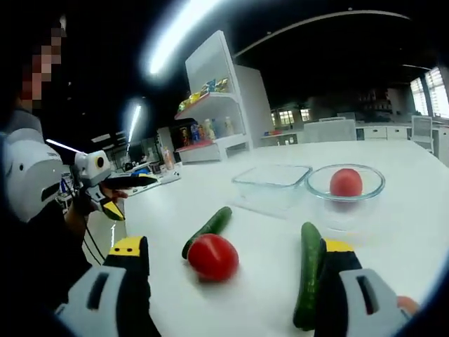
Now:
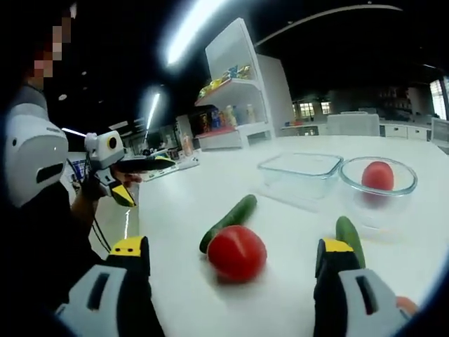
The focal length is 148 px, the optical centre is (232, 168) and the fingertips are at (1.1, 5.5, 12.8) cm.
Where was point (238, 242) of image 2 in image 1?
[213, 248]
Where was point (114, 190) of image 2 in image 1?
[105, 206]
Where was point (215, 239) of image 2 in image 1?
[193, 245]
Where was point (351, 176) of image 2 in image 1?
[316, 186]
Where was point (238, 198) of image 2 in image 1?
[215, 210]
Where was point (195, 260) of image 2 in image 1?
[178, 265]
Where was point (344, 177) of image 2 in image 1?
[309, 187]
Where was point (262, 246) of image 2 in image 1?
[233, 251]
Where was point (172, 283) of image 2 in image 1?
[160, 286]
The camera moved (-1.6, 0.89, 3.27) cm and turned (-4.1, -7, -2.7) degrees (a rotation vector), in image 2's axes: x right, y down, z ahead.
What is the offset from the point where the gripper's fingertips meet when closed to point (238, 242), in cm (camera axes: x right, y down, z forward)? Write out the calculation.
Match in image 1: (213, 248)
Lens distortion: too large to triangulate
Depth by eye ≈ 13.6 cm
Right of the camera ≈ 0.6 cm
Down from the camera ≈ 7.5 cm
Offset = (right, down, depth) - fingertips = (0.6, 7.5, 13.6) - (1.1, 5.5, 12.8) = (-0.5, 2.0, 0.8) cm
If I closed now, would that point be between the fingertips? no
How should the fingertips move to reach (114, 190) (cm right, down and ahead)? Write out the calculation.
Match in image 1: (105, 206)
Lens distortion: too large to triangulate
Depth by eye ≈ 18.1 cm
Right of the camera ≈ -19.0 cm
Down from the camera ≈ 3.6 cm
Offset = (right, down, depth) - fingertips = (-19.0, 3.6, 18.1) - (1.1, 5.5, 12.8) = (-20.1, -1.9, 5.3) cm
If I closed now, would that point be between the fingertips? no
